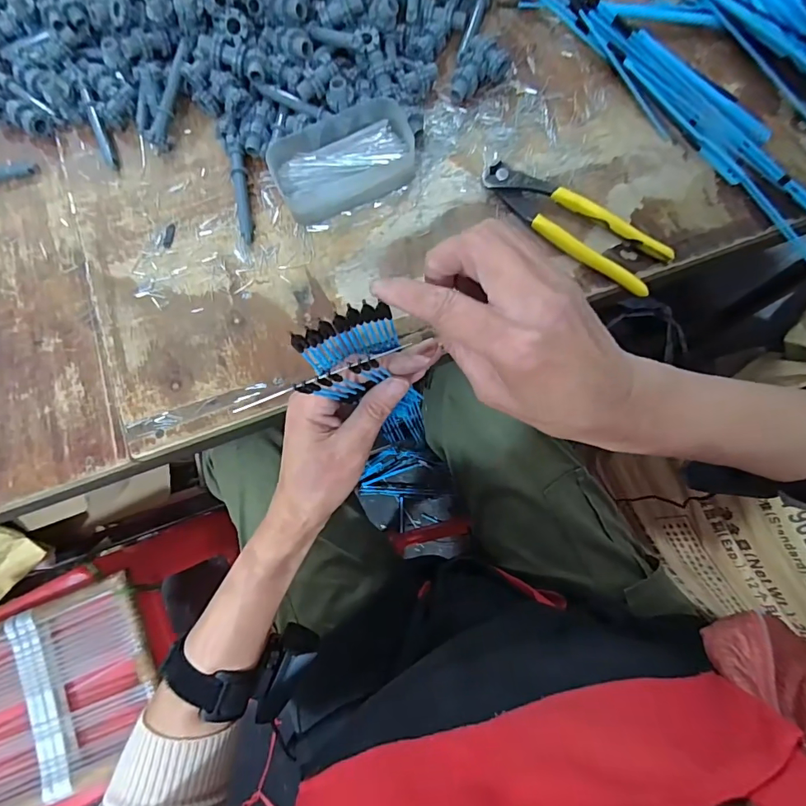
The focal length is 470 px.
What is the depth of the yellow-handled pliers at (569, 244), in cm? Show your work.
Edges: (499, 161), (665, 262)
Actual size across the line of sight ≈ 16.2 cm
Size in pixels = √((665 - 499)² + (262 - 161)²) = 194 px
Depth = focal length × actual size / size in pixels = 470 × 16.2 / 194 = 39.2 cm
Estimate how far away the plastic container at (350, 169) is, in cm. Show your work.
Edges: (279, 189), (413, 133)
Actual size across the line of sight ≈ 12.5 cm
Size in pixels = √((413 - 279)² + (189 - 133)²) = 145 px
Depth = focal length × actual size / size in pixels = 470 × 12.5 / 145 = 40.5 cm
